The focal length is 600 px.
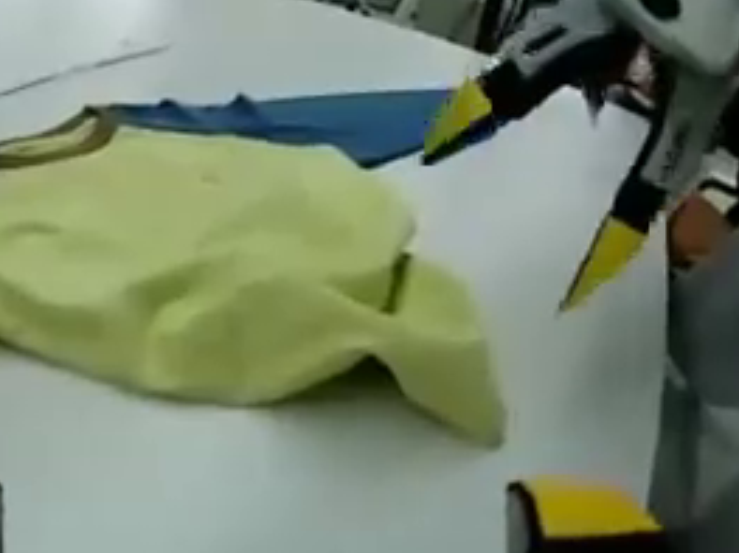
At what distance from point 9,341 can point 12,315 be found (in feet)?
0.040

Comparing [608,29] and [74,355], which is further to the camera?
[608,29]

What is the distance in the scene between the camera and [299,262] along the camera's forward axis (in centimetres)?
28.9

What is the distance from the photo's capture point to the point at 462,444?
0.864ft

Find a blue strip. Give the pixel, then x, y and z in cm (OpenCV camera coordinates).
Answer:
(293, 116), at (-6.7, -14.6, 52.3)

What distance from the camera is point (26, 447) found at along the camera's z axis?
0.201m

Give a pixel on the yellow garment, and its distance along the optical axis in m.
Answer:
[195,287], 0.285 m

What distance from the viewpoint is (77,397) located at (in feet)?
0.753

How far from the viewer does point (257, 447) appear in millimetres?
236

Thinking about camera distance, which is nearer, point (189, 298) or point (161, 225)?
point (189, 298)

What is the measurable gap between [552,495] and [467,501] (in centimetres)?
13.7

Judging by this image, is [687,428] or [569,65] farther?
[687,428]

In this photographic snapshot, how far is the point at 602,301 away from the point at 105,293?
1.033 ft

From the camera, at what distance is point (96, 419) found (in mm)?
223

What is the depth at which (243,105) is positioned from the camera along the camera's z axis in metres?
0.513

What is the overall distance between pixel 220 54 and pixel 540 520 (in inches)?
25.49

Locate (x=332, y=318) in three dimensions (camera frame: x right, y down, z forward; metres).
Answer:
(-0.015, 0.018, 0.254)

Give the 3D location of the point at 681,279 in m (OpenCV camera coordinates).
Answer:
(0.254, 0.006, 0.432)

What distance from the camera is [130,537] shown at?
187mm
